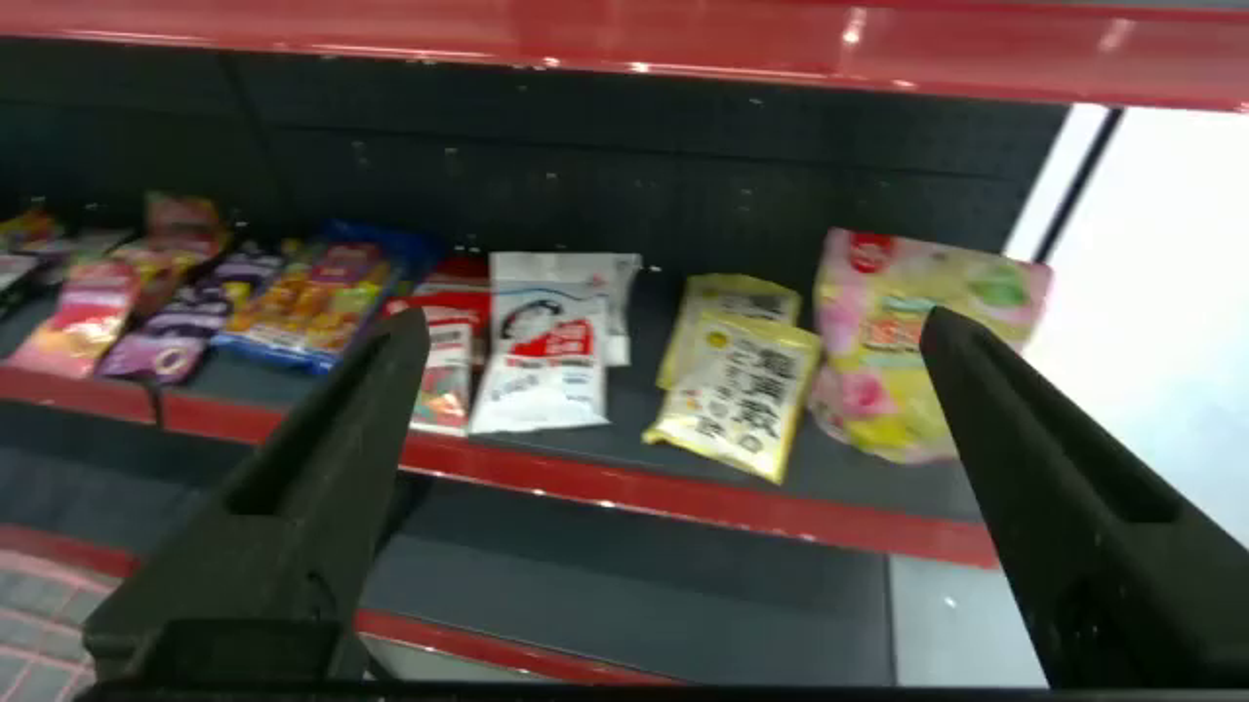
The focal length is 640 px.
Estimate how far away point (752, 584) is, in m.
0.94
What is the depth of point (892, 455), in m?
0.60
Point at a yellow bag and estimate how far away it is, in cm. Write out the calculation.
Location: (730, 412)
Edge pixels: (683, 373), (801, 410)
Span in the image = √((801 − 683)² + (410 − 373)²) = 124 px
True span ≈ 12.0 cm
Distance = focal length × true span / span in the image = 640 × 12.0 / 124 = 61.9 cm
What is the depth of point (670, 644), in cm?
89.0
